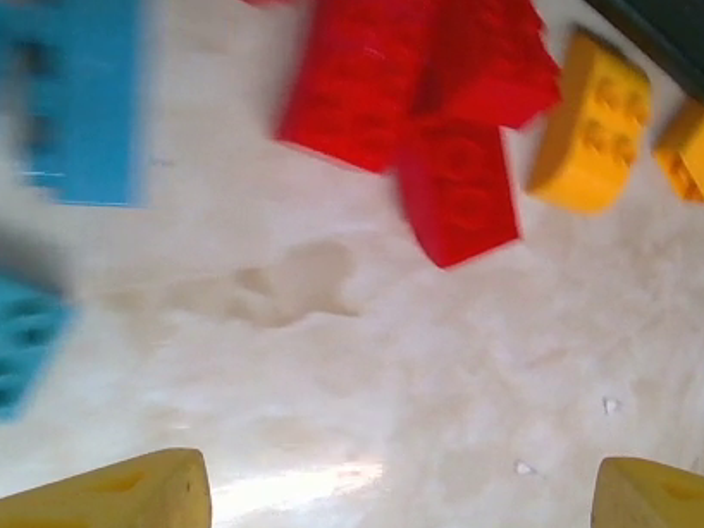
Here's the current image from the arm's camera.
Suppose a pointer is wrongly resting on the red lego at <453, 174> instead of the yellow lego at <697, 152>. To fix it, should it slide left or right in the picture?
Answer: right
If x-coordinates increased from the right edge toward the left edge, would the orange-yellow studded plastic brick at <587, 155> have a higher x-coordinate than the yellow lego at <697, 152>?
Answer: yes
Shifting the orange-yellow studded plastic brick at <587, 155> which way, left or right in the camera view, would widen the horizontal gap between it and the red lego at <453, 174>?
Answer: right
